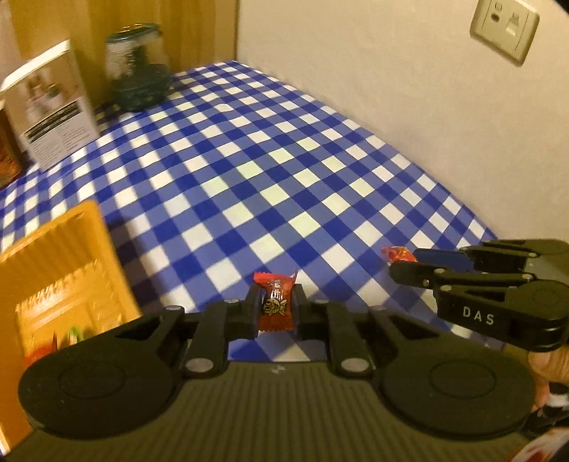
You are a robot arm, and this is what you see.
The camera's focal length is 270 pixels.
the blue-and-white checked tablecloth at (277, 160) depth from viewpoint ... 38 cm.
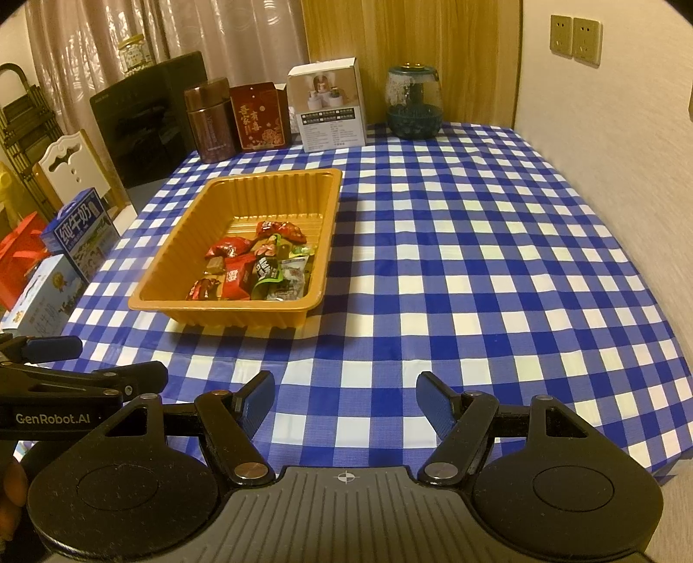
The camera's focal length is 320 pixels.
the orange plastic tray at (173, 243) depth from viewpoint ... 37 cm.
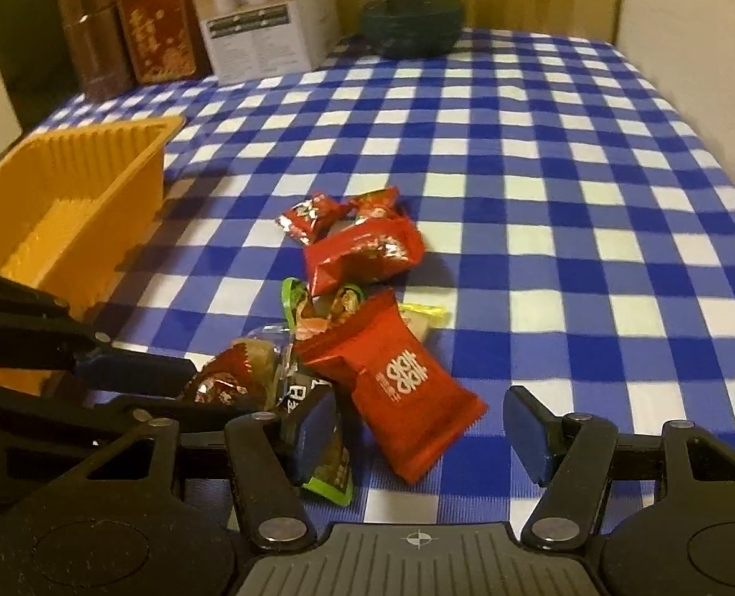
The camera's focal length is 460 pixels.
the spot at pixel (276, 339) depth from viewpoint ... 23 cm.
